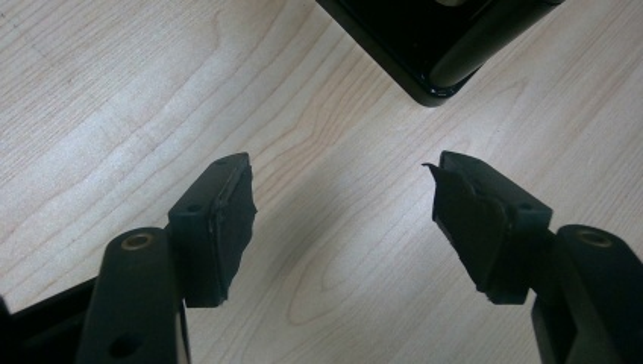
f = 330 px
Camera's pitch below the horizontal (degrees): 81
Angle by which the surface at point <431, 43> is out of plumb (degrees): 87
